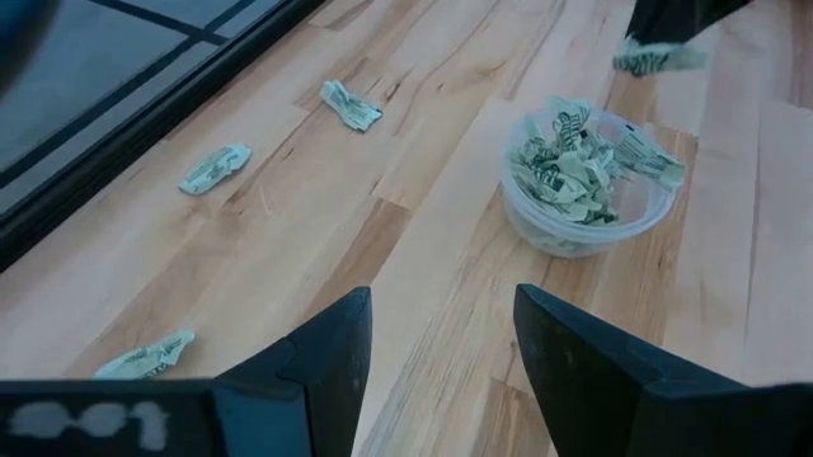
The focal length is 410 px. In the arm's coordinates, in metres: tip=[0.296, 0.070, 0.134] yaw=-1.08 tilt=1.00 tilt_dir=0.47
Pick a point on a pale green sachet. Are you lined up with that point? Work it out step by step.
Pale green sachet: pixel (360, 113)
Going straight down, the gripper lands at: (423, 425)
Error right in the image ~ -0.048 m
Error up in the image ~ 0.242 m
Image right, in the arm's axes = (cos(yaw), sin(yaw)) = (cos(-1.08), sin(-1.08)) = (0.471, -0.882)
Image up, in the arm's axes = (-sin(yaw), cos(yaw)) = (0.882, 0.471)
Move = error right * image right + error up * image up = -0.048 * (0.471, -0.882) + 0.242 * (0.882, 0.471) = (0.191, 0.156) m
New position = tip + move = (0.296, 0.070) + (0.191, 0.156) = (0.487, 0.226) m
Distance to move = sqrt(0.191**2 + 0.156**2) = 0.247 m
Lined up (within 0.02 m)? 0.247 >= 0.02, so no
